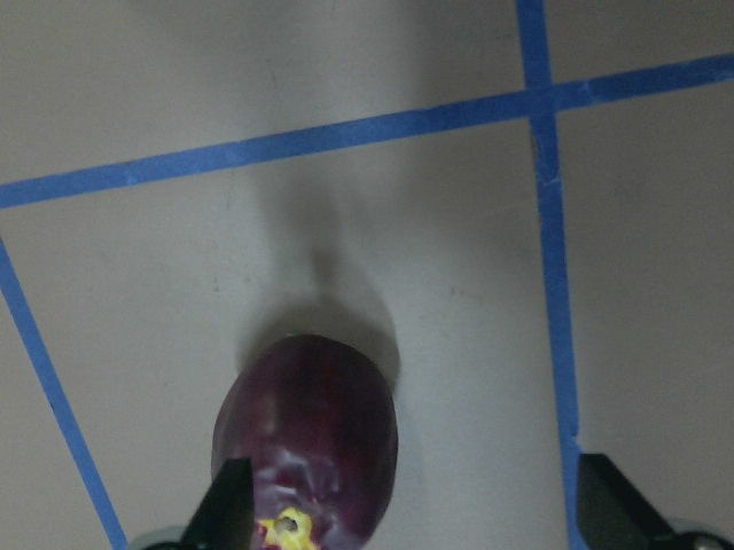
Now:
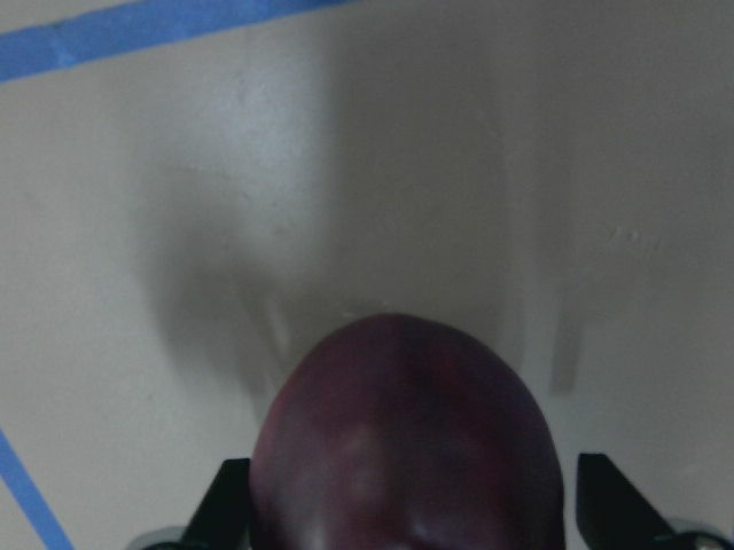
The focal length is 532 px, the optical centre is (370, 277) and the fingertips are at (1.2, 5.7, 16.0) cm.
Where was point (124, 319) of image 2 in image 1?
[152, 331]
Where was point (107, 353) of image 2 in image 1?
[140, 353]
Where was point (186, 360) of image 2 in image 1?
[189, 360]
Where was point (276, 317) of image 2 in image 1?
[245, 334]
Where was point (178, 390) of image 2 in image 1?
[183, 379]
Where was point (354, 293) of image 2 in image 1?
[293, 322]
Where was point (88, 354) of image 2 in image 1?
[129, 353]
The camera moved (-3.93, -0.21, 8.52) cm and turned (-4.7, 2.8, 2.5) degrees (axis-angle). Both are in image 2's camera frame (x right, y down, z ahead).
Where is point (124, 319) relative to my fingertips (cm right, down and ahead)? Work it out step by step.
Same point in image 1: (152, 331)
Lens distortion: small
Corrected for the turn = (152, 331) rotated by (4.7, -2.8, -2.5) degrees = (124, 298)
Disparity in y = 298 − 319 = -21 px
Pixels from centre = 298 − 277 = 21 px
Depth = (focal length × move down − pixels from centre × move ahead) / disparity = (532 × (-0.21) − 21 × 8.52) / (-21) = (-111.72 − 178.92) / (-21) = -290.64 / (-21) = 13.8 cm
Right of the camera = (x − centre x) × depth / focal length = (124 − 370) × 13.8 / 532 = -6.4 cm
Down from the camera = (y − centre y) × depth / focal length = (319 − 277) × 13.8 / 532 = 1.1 cm
From the fingertips = (right, down, depth) − fingertips = (-6.4, 1.1, 13.8) − (1.2, 5.7, 16.0) = (-7.6, -4.6, -2.2) cm
Between the fingers? no
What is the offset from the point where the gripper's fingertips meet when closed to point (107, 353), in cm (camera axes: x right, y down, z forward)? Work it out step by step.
Same point in image 1: (140, 353)
Lens distortion: small
Corrected for the turn = (140, 353) rotated by (4.7, -2.8, -2.5) degrees = (113, 321)
Disparity in y = 321 − 353 = -32 px
Pixels from centre = 321 − 277 = 44 px
Depth = (focal length × move down − pixels from centre × move ahead) / disparity = (532 × (-0.21) − 44 × 8.52) / (-32) = (-111.72 − 374.88) / (-32) = -486.6 / (-32) = 15.2 cm
Right of the camera = (x − centre x) × depth / focal length = (107 − 370) × 15.2 / 532 = -7.5 cm
Down from the camera = (y − centre y) × depth / focal length = (353 − 277) × 15.2 / 532 = 2.2 cm
From the fingertips = (right, down, depth) − fingertips = (-7.5, 2.2, 15.2) − (1.2, 5.7, 16.0) = (-8.7, -3.5, -0.8) cm
Between the fingers? no
